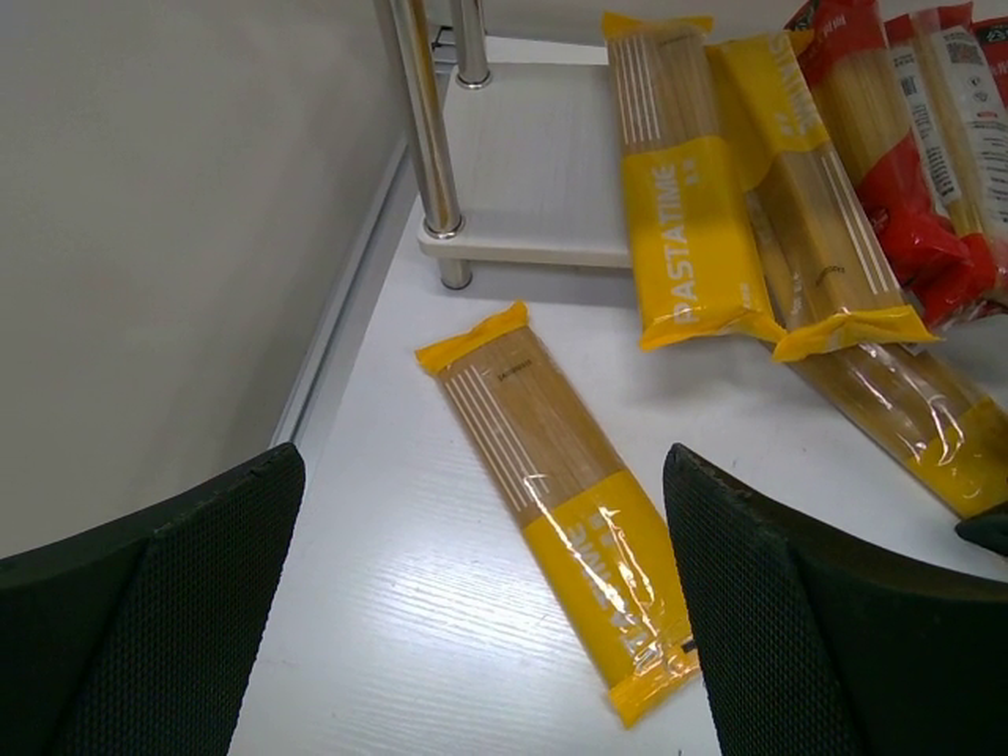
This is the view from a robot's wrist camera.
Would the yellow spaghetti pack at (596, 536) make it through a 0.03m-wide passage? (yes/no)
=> No.
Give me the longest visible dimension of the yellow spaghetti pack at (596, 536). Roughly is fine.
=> ~0.27m.
